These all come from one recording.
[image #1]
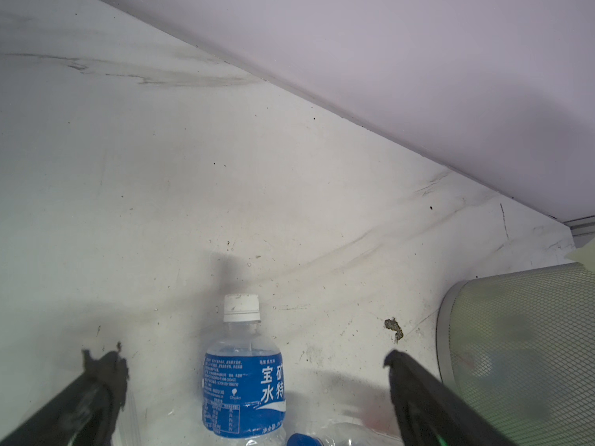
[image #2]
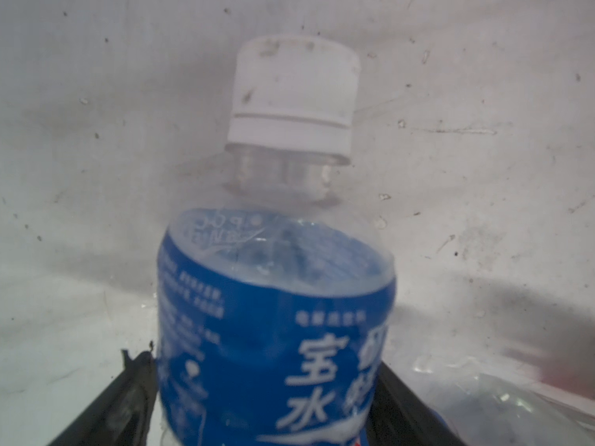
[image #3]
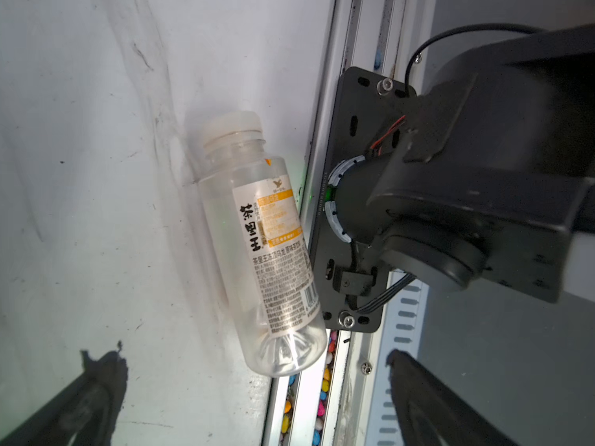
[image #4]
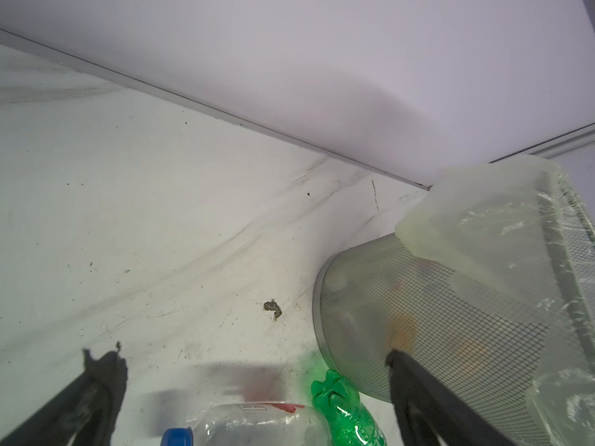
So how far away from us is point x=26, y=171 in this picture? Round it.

The camera sees point x=26, y=171 at a depth of 23cm.

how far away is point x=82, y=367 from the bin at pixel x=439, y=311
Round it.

Going straight from the bin at pixel x=439, y=311 to point x=82, y=367 covers 35cm.

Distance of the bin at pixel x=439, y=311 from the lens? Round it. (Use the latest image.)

The bin at pixel x=439, y=311 is at a depth of 29cm.

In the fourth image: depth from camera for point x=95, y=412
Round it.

The distance between the camera and point x=95, y=412 comes out to 7cm.

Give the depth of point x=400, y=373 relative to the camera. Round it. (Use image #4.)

The estimated depth of point x=400, y=373 from the camera is 10cm.

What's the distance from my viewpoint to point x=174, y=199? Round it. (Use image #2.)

The range from the camera to point x=174, y=199 is 10cm.

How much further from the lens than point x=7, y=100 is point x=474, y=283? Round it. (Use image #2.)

The distance from the camera to point x=474, y=283 exceeds that to point x=7, y=100 by 6cm.

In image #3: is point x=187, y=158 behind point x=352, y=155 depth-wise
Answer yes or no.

no

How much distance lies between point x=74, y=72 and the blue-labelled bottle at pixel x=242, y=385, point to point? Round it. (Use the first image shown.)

Taking depth into account, point x=74, y=72 and the blue-labelled bottle at pixel x=242, y=385 are 30cm apart.

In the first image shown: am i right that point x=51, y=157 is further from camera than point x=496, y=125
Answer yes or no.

no

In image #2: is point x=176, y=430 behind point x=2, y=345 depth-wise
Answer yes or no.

no

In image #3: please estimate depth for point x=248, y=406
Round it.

Looking through the camera, point x=248, y=406 is about 21cm away.

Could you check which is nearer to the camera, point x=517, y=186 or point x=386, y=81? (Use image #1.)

Between point x=517, y=186 and point x=386, y=81, the one more in the foreground is point x=386, y=81.

